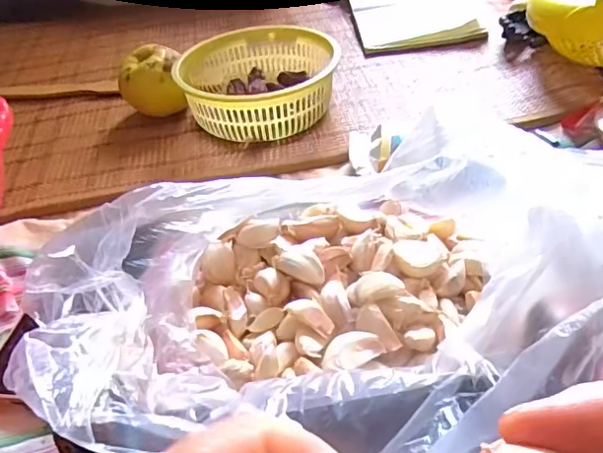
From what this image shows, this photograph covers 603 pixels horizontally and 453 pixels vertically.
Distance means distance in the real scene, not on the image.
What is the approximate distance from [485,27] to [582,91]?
0.534 ft

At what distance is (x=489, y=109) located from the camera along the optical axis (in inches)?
19.60

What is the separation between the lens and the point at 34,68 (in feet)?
2.224

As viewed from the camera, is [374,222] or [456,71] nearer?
[374,222]

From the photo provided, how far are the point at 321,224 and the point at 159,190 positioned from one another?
0.122m

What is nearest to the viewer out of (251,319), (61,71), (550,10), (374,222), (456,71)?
(251,319)

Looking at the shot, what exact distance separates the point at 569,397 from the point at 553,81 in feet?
1.522

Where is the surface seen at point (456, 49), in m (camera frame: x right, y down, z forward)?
(0.168, -0.192, 0.595)

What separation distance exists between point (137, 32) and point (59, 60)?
4.36 inches

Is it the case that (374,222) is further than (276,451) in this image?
Yes

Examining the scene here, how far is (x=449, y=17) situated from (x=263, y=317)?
46.7cm

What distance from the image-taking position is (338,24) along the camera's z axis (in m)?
0.680

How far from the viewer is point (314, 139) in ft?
1.632

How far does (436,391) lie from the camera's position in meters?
0.208

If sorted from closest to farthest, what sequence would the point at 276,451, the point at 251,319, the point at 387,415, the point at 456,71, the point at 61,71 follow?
1. the point at 276,451
2. the point at 387,415
3. the point at 251,319
4. the point at 456,71
5. the point at 61,71

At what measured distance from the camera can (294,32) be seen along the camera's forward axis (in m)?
0.559

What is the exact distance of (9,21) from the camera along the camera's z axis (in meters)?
0.789

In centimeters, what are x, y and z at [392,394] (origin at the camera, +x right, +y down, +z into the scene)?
(3.5, 6.5, 21.3)

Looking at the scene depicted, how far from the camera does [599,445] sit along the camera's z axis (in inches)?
4.90

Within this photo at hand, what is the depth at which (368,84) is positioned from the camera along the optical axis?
1.843 ft

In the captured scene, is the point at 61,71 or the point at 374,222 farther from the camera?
the point at 61,71

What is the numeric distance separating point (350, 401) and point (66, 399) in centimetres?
11.0

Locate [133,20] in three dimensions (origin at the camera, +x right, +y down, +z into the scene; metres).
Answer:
(-0.236, -0.290, 0.773)
